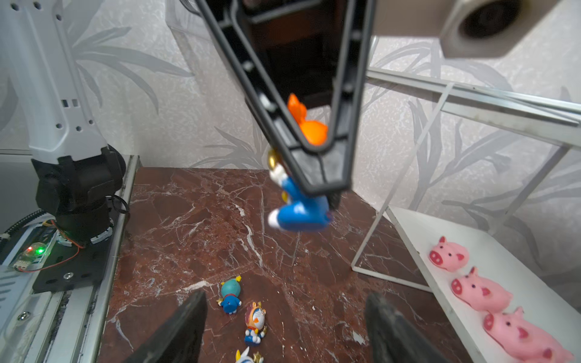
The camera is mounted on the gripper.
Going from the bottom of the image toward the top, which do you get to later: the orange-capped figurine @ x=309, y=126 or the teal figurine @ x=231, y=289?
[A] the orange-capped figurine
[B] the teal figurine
A
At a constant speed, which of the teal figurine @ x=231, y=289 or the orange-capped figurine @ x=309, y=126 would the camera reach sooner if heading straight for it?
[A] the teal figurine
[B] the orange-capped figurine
B
